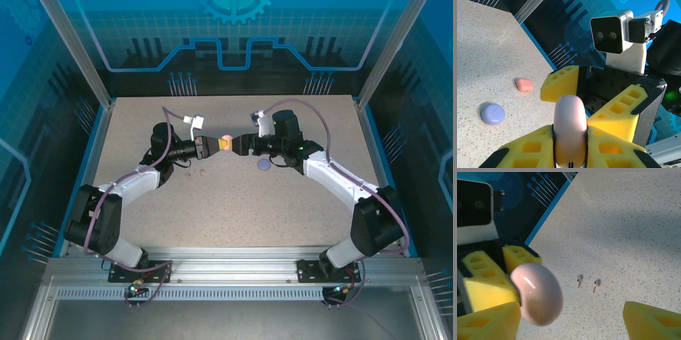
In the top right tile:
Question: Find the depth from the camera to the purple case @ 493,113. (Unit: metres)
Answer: roughly 0.296 metres

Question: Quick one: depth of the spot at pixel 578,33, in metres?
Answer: roughly 0.694 metres

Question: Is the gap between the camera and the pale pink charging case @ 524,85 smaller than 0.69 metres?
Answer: yep

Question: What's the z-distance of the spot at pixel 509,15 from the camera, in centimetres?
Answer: roughly 65.5 centimetres

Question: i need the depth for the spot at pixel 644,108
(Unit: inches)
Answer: roughly 4.0 inches

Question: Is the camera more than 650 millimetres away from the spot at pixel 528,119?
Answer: nope

